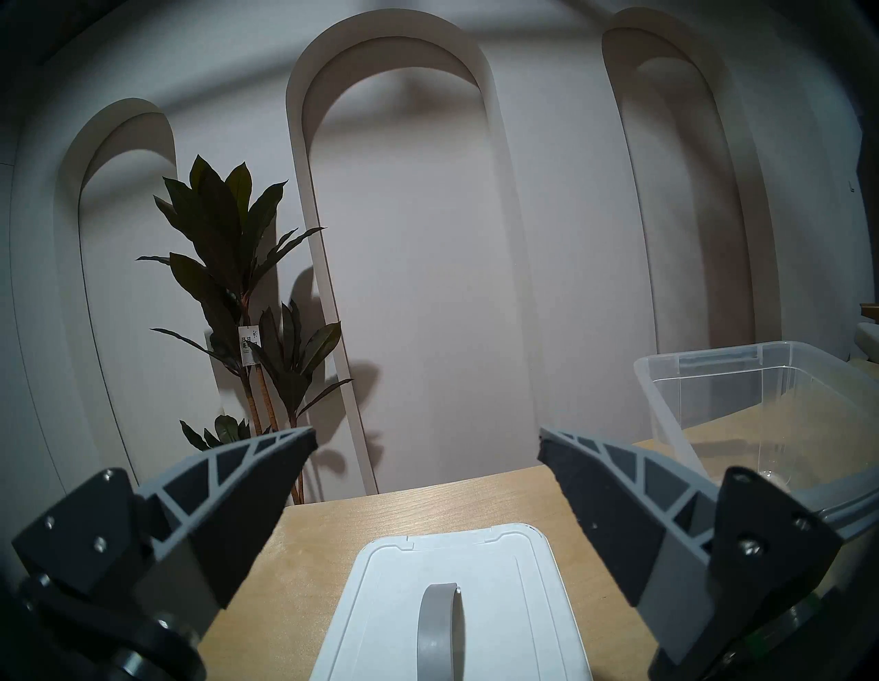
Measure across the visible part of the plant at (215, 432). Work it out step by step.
Actual size ≈ 21.0 cm
Edge pixels: (185, 436), (249, 428)
Apparent size = √((249 − 185)² + (436 − 428)²) = 64 px
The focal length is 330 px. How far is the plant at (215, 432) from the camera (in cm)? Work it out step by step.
Depth = focal length × actual size ÷ apparent size = 330 × 21.0 ÷ 64 = 108.3 cm
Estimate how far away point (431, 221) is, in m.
1.429
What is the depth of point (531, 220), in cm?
126.8
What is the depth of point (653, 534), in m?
0.060
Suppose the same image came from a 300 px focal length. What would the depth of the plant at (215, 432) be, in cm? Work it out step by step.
Depth = focal length × actual size ÷ apparent size = 300 × 21.0 ÷ 64 = 98.4 cm
